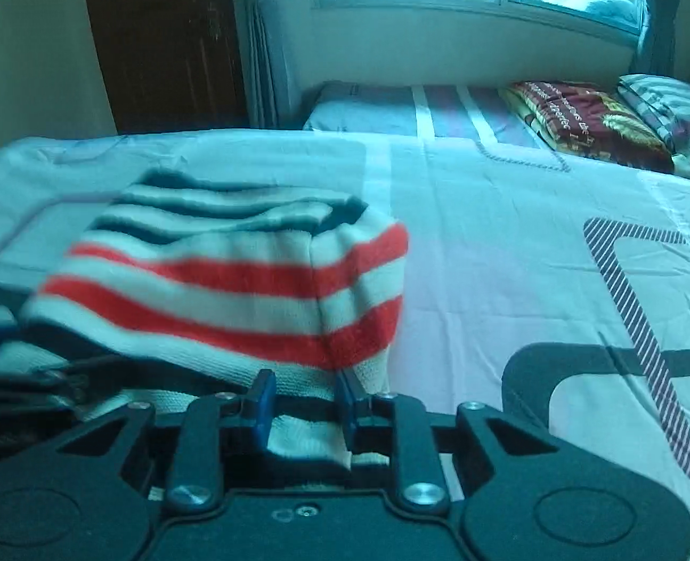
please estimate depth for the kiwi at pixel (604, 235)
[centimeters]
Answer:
I don't see the kiwi anywhere in the frame.
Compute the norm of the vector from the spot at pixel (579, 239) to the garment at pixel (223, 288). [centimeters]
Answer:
~29 centimeters
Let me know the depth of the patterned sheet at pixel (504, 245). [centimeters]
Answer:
Looks like 29 centimeters.
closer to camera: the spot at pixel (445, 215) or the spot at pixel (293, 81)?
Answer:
the spot at pixel (445, 215)
